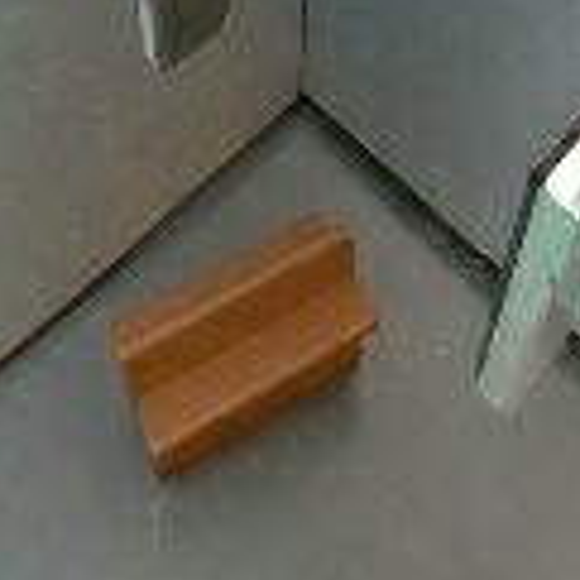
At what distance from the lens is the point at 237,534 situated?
30.0 cm

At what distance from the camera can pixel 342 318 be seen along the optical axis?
30.9cm

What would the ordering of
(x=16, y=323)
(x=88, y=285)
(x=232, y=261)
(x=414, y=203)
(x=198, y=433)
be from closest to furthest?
(x=198, y=433)
(x=232, y=261)
(x=16, y=323)
(x=88, y=285)
(x=414, y=203)

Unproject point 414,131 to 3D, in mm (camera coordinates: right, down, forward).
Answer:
(62, -59, 377)

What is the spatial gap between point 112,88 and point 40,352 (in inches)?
3.85

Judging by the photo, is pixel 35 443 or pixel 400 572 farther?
pixel 35 443

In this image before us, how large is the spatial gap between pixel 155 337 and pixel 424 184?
0.515ft

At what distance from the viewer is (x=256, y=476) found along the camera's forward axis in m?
0.313

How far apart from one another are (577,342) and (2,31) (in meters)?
0.277

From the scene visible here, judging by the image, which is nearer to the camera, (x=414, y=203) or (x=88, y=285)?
(x=88, y=285)

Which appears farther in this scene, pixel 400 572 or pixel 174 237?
pixel 174 237

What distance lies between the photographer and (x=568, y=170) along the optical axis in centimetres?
11.1

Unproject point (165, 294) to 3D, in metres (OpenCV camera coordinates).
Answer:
(-0.052, 0.002, 0.314)

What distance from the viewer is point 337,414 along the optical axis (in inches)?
12.85

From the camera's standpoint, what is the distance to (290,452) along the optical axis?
318mm

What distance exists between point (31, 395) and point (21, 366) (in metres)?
0.013

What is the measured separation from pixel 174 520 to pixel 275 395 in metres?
0.057

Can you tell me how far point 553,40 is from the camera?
34.5 cm

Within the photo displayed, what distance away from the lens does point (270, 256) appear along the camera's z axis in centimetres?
30.6

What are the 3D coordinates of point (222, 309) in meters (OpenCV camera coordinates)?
(-0.026, 0.006, 0.292)

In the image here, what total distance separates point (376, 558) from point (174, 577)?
8.0cm

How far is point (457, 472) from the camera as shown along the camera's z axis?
31.4cm

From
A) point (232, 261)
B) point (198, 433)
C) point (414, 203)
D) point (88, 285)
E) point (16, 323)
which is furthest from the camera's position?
point (414, 203)
